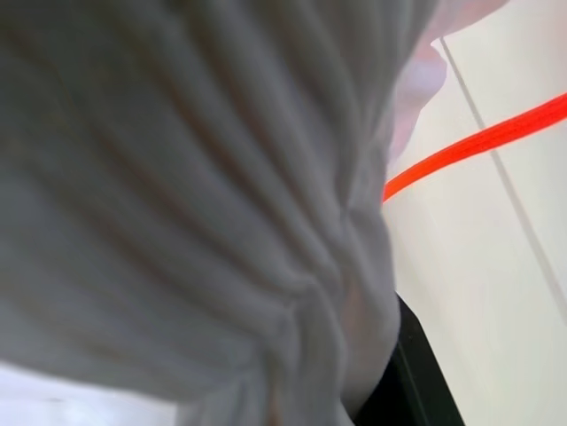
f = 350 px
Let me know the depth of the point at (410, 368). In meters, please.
~0.062 meters
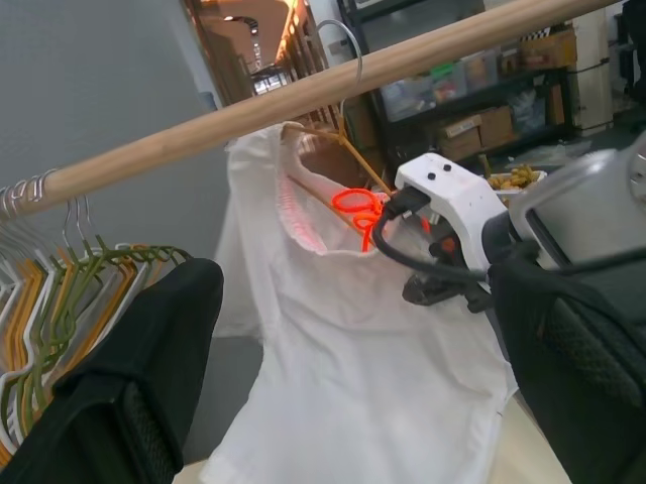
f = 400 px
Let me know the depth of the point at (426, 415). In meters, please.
~0.357 meters
